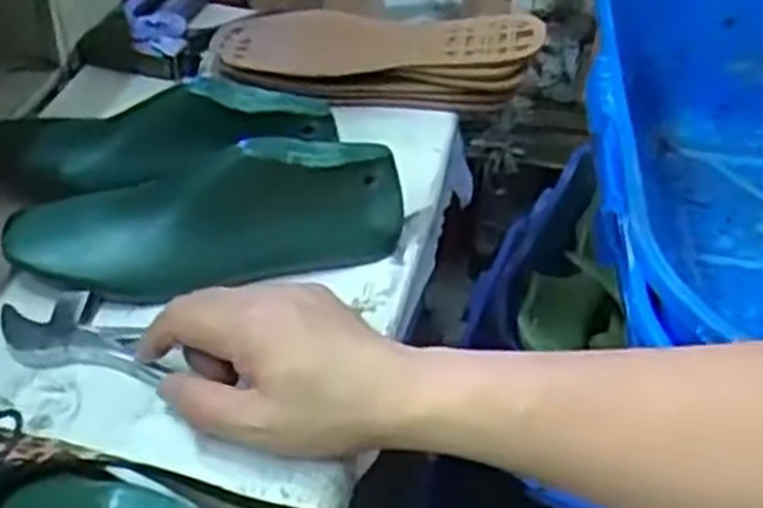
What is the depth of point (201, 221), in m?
0.542
